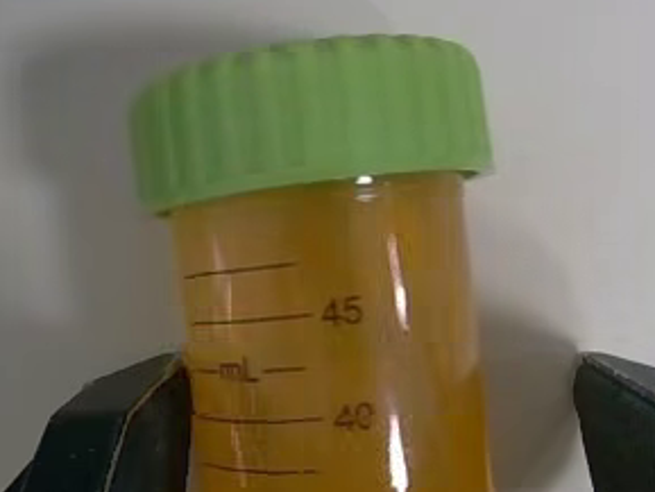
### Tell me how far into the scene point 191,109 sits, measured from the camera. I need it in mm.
87

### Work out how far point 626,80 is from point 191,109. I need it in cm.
5.3

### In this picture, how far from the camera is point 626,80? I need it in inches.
4.3

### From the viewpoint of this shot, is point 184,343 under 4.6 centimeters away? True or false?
False.

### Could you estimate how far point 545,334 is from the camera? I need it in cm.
10.6

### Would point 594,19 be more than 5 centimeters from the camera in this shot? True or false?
True.

